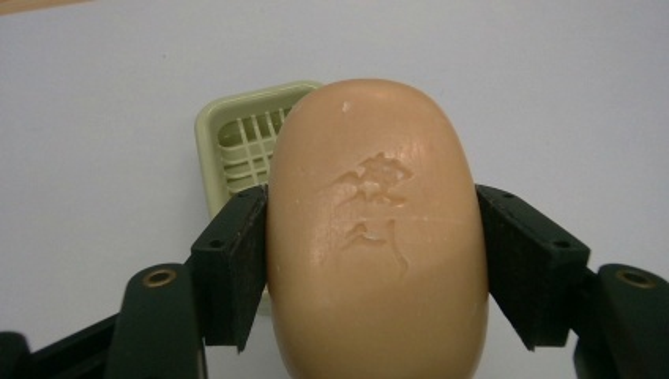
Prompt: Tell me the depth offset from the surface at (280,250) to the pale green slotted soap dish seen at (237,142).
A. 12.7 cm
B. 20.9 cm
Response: A.

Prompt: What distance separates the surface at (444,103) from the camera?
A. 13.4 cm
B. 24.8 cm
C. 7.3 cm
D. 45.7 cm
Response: B.

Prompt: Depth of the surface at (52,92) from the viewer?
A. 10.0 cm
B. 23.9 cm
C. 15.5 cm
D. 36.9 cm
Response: B.

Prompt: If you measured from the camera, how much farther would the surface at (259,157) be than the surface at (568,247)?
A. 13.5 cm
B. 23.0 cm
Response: A.

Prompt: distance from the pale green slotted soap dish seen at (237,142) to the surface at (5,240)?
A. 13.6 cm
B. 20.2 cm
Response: A.

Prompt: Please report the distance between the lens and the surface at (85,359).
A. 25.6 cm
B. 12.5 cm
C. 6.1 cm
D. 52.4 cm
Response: C.

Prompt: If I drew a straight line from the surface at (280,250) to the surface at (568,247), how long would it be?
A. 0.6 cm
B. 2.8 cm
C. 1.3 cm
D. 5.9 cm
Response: D.

